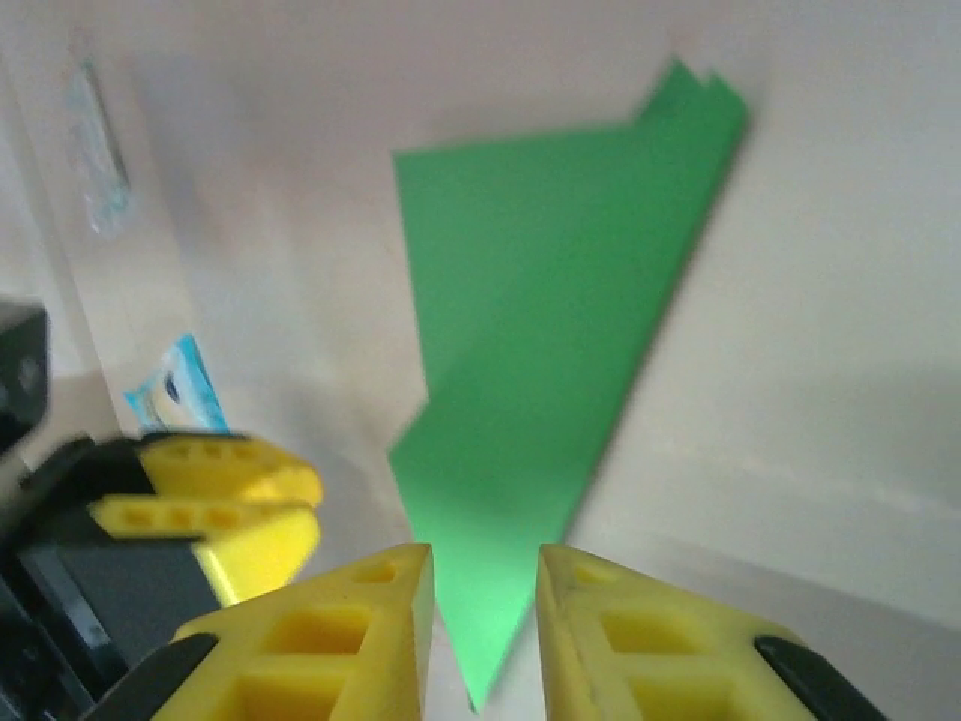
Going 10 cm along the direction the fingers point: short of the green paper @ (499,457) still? nope
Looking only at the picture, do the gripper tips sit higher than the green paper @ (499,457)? nope
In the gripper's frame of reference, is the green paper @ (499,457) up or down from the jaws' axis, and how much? down by 2.2 cm
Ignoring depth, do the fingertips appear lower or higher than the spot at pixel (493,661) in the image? higher
